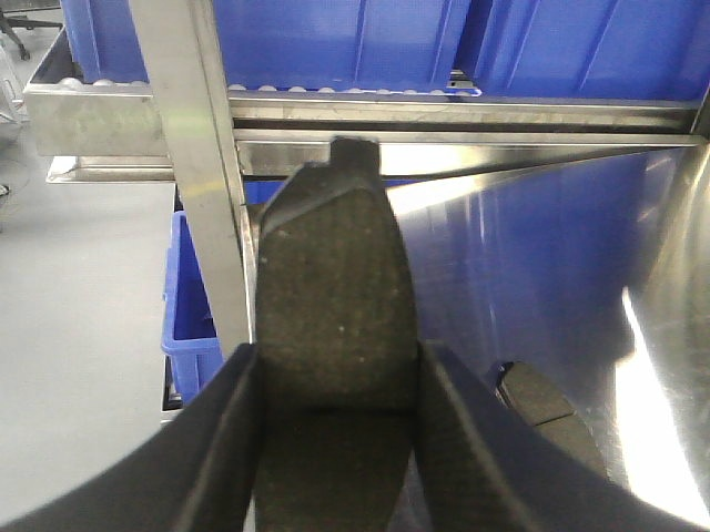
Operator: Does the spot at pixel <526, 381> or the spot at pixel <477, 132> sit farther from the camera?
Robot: the spot at pixel <477, 132>
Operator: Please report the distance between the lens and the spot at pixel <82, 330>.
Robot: 156.5 cm
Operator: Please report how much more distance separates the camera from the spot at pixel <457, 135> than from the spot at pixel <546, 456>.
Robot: 53.7 cm
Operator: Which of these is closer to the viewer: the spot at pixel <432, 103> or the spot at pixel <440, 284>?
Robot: the spot at pixel <440, 284>
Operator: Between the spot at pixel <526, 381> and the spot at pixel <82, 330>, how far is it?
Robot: 147.1 cm
